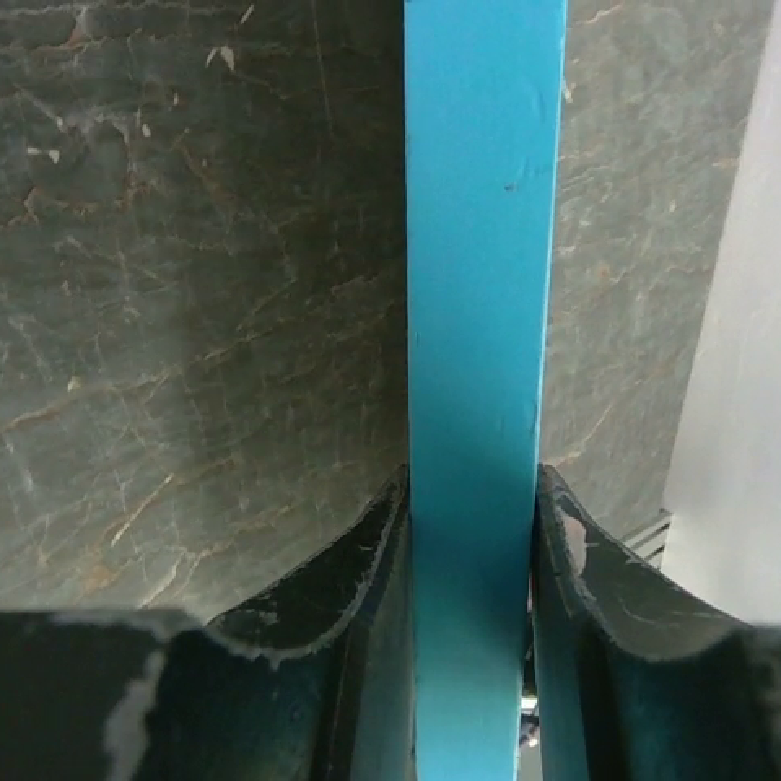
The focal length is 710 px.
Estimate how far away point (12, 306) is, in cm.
21.6
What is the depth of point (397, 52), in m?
0.306
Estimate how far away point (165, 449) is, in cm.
27.2
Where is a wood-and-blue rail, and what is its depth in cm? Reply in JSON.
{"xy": [485, 44], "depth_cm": 8.8}
